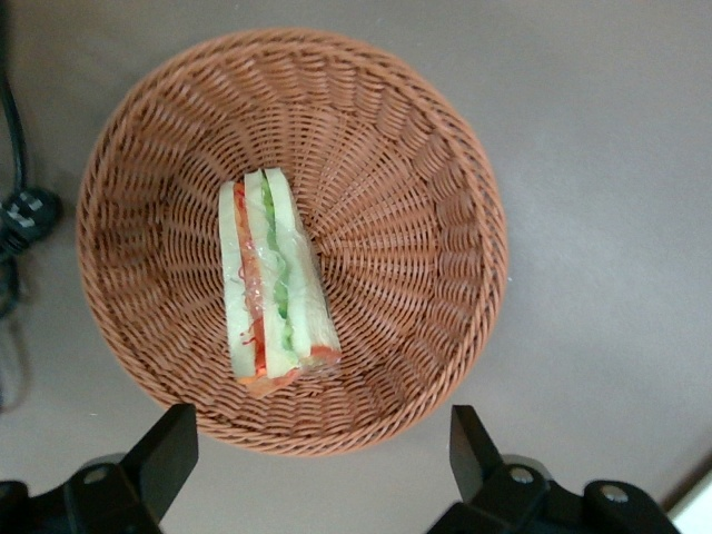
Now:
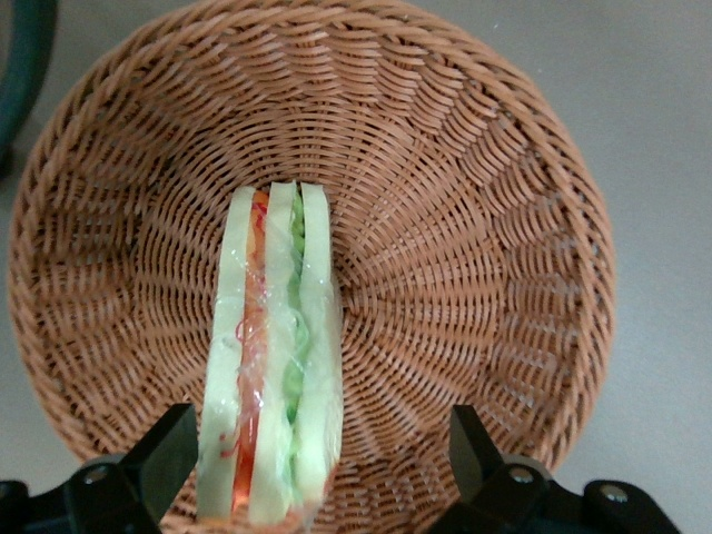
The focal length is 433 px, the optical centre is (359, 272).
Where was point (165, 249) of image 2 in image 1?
[183, 244]
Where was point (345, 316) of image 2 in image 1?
[320, 259]
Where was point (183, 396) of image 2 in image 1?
[221, 350]
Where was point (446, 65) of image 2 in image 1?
[338, 61]
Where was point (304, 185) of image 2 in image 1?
[267, 170]
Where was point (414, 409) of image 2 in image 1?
[391, 318]
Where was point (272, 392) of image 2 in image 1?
[267, 301]
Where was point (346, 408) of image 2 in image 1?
[341, 328]
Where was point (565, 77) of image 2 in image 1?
[439, 43]
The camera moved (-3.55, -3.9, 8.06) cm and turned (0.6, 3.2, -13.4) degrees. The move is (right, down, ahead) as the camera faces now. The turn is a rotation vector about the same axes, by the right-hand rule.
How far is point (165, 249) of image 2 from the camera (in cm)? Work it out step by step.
Same point in image 1: (183, 244)
Lens distortion: small
Without the rotation = (183, 244) rotated by (-0.6, -3.2, 13.4) degrees = (166, 204)
Disparity in y = 204 − 249 = -45 px
Pixels from centre = 204 − 272 = -68 px
Depth = (focal length × move down − pixels from centre × move ahead) / disparity = (433 × (-3.9) − (-68) × 8.06) / (-45) = (-1688.7 − (-548.08)) / (-45) = -1140.62 / (-45) = 25.3 cm
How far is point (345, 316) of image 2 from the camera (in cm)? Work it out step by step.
Same point in image 1: (320, 259)
Lens distortion: small
Without the rotation = (320, 259) rotated by (-0.6, -3.2, 13.4) degrees = (299, 252)
Disparity in y = 252 − 316 = -64 px
Pixels from centre = 252 − 272 = -20 px
Depth = (focal length × move down − pixels from centre × move ahead) / disparity = (433 × (-3.9) − (-20) × 8.06) / (-64) = (-1688.7 − (-161.2)) / (-64) = -1527.5 / (-64) = 23.9 cm
